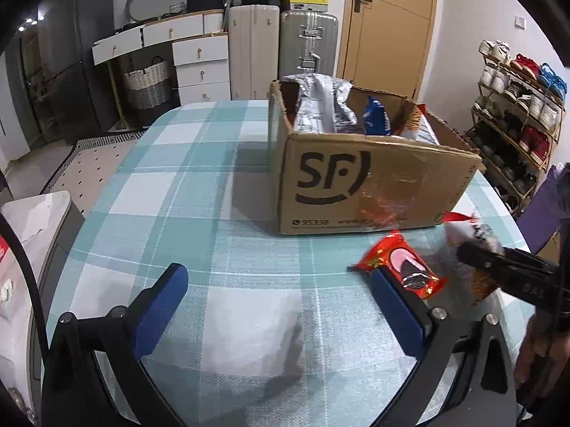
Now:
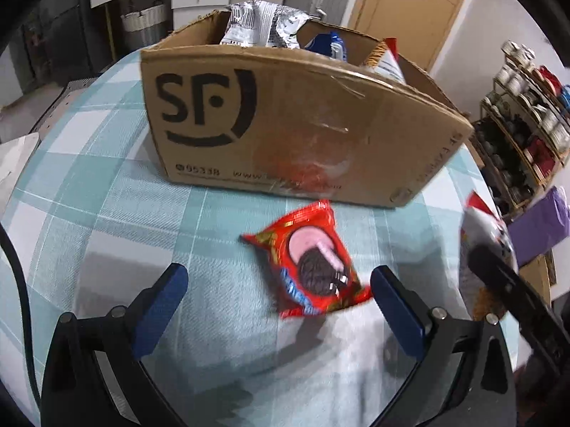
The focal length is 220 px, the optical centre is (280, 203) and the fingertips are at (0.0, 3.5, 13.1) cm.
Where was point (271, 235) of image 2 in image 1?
[375, 259]
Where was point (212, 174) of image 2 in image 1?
[323, 224]
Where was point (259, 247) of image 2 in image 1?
[365, 271]
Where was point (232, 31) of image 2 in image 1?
[304, 103]
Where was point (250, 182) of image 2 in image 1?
[348, 226]
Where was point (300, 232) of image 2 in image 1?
[394, 252]
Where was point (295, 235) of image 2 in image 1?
[392, 255]
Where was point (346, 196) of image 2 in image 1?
[408, 224]
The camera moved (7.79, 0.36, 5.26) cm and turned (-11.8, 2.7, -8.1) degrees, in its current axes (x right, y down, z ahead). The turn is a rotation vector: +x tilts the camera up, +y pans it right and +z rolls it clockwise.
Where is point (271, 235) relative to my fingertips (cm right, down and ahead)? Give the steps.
In image 1: (375, 259)
Lens distortion: too large to triangulate
Depth ~ 13.8 cm
Right of the camera = (x - centre x) * depth / focal length = (271 - 280) * 13.8 / 220 = -0.6 cm
Down from the camera = (y - centre y) * depth / focal length = (235 - 203) * 13.8 / 220 = 2.0 cm
Offset = (right, down, depth) - fingertips = (-0.6, 2.0, 13.8) - (0.0, 3.5, 13.1) = (-0.6, -1.5, 0.7) cm
If I closed now, would that point be between the fingertips? maybe
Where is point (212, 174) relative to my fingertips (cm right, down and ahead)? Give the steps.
In image 1: (323, 224)
Lens distortion: small
With the camera's turn undone = (323, 224) rotated by (11.8, -2.7, 8.1) degrees = (312, 184)
Parallax in x = 312 - 212 = 100 px
Pixels from centre = 312 - 280 = 32 px
Depth = (focal length * move right - pixels from centre * move ahead) / parallax = (220 * 7.79 - 32 * 5.26) / 100 = (1713.8 - 168.32) / 100 = 1545.48 / 100 = 15.5 cm
Right of the camera ~ -4.9 cm
Down from the camera ~ -2.1 cm
Offset = (right, down, depth) - fingertips = (-4.9, -2.1, 15.5) - (0.0, 3.5, 13.1) = (-4.9, -5.6, 2.4) cm
If I closed now, would that point be between the fingertips? no
